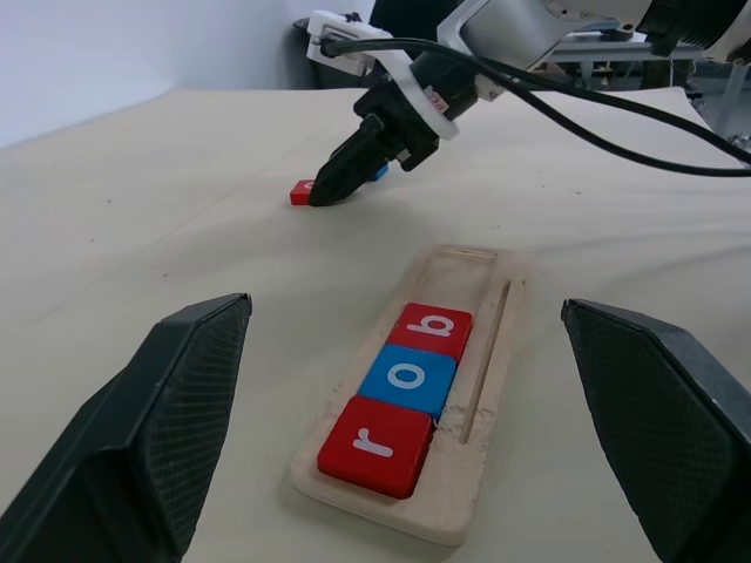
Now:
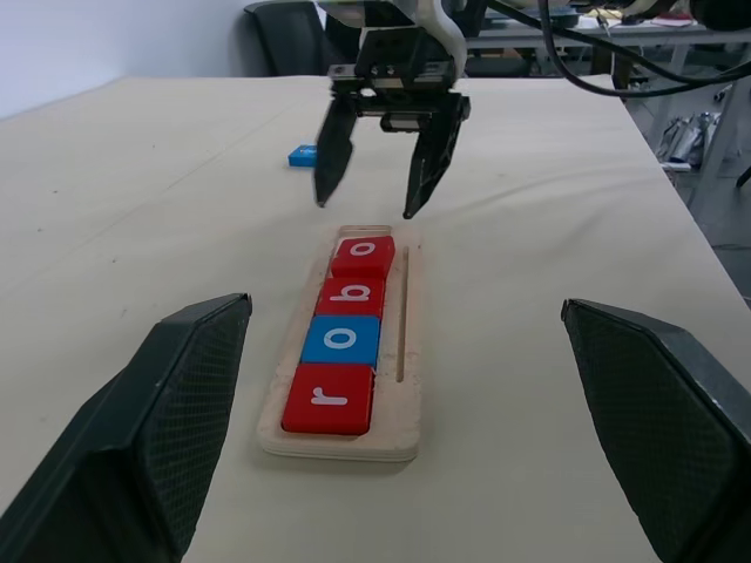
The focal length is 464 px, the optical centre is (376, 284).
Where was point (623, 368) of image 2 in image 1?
on the gripper
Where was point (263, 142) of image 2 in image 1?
[307, 155]
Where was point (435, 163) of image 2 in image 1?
moved
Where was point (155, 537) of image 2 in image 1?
on the gripper
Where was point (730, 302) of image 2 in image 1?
out of view
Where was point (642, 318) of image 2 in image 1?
on the gripper
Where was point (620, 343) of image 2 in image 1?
on the gripper
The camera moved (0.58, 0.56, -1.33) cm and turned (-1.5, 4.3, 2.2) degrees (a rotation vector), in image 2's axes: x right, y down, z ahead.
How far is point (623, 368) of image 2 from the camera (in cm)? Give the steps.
In image 1: it moves with the camera, so can't triangulate
Depth ≈ 8.0 cm
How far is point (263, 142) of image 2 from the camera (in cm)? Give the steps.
In image 1: (307, 155)
Lens distortion: small
With the camera's turn undone = (307, 155) rotated by (1.5, -4.3, -2.2) degrees = (265, 143)
Shift in x = 265 - 263 = 2 px, too small to triangulate
Depth ≈ 49.9 cm
